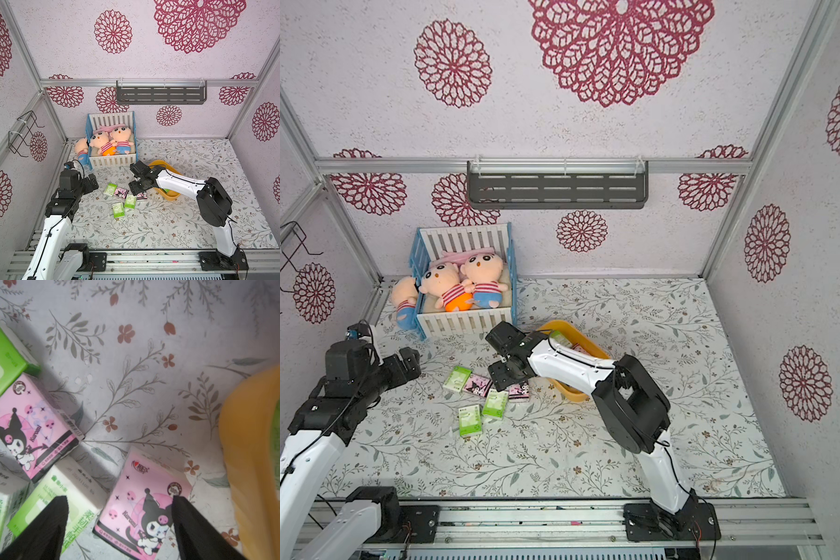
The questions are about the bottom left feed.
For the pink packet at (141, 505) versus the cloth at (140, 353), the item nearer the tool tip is the pink packet.
